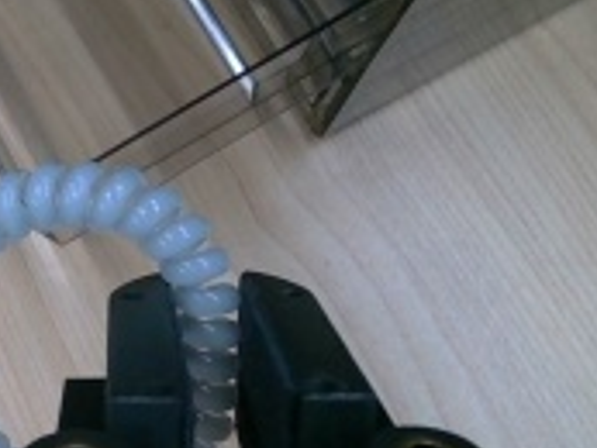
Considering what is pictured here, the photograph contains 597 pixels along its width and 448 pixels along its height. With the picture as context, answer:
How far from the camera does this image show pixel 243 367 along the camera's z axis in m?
0.099

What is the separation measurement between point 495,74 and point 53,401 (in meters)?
0.174

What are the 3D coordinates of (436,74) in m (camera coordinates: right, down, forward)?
(0.041, -0.046, 0.251)

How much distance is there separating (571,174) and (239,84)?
12.6 centimetres

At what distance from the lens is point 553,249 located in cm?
25.2

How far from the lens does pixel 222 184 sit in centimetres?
23.4

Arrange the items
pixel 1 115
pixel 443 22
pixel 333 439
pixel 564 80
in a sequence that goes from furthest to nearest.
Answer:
1. pixel 564 80
2. pixel 1 115
3. pixel 443 22
4. pixel 333 439

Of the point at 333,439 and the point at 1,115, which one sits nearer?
the point at 333,439

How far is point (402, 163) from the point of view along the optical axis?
0.248 m

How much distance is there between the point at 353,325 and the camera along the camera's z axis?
232mm

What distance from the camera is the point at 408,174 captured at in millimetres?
248

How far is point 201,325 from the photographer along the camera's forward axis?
10.7 centimetres

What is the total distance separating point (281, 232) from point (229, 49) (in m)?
0.062

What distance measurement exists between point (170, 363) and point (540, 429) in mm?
182

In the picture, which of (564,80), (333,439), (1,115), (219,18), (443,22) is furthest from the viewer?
(564,80)

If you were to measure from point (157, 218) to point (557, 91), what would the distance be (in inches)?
7.80

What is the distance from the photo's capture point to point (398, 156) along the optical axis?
0.249m

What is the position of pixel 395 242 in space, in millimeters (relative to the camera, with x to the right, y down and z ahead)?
(28, 6, 241)

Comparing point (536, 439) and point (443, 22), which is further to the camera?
point (536, 439)

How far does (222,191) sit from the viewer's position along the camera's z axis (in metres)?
0.234

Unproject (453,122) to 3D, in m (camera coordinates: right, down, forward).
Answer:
(0.047, -0.032, 0.255)

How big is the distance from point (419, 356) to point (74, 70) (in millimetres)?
138

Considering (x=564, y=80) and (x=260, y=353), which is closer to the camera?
(x=260, y=353)
